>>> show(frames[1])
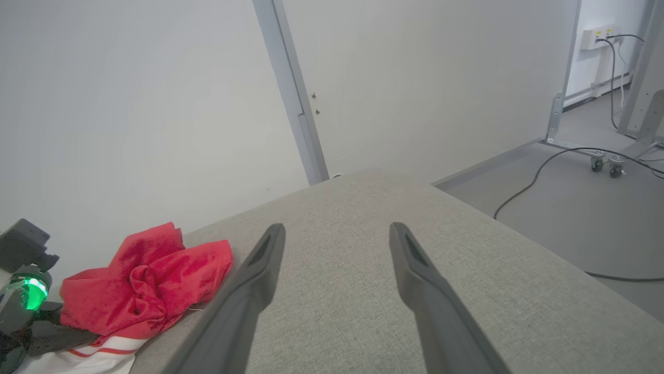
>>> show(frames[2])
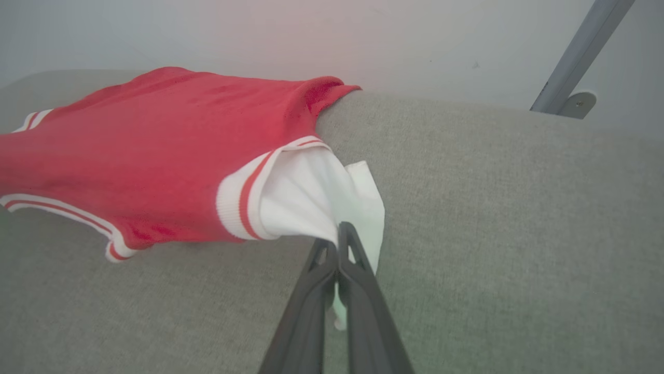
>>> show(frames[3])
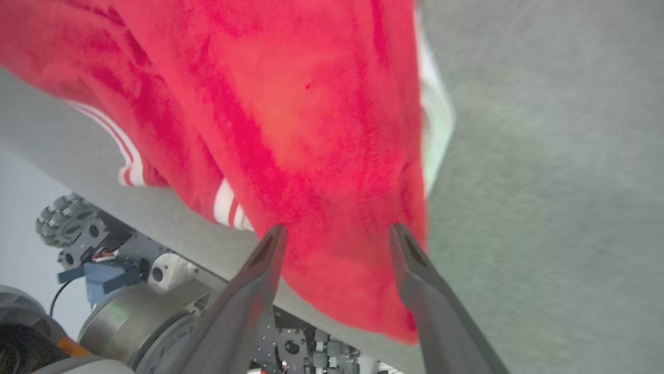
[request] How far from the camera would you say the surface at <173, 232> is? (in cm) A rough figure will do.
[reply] approximately 19 cm
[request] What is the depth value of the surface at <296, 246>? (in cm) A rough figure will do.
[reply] approximately 15 cm
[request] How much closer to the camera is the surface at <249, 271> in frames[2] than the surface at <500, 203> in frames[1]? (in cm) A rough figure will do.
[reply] 69 cm
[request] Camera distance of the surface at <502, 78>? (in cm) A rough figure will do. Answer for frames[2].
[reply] approximately 39 cm
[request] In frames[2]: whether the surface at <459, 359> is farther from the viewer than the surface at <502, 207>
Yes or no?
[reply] no
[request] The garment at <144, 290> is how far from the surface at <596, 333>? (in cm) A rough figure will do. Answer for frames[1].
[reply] approximately 37 cm
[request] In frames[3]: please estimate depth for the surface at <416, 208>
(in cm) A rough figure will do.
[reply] approximately 13 cm
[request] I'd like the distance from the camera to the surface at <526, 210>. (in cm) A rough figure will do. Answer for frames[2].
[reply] approximately 21 cm
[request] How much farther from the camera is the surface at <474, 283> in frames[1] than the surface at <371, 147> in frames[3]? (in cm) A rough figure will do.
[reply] 10 cm
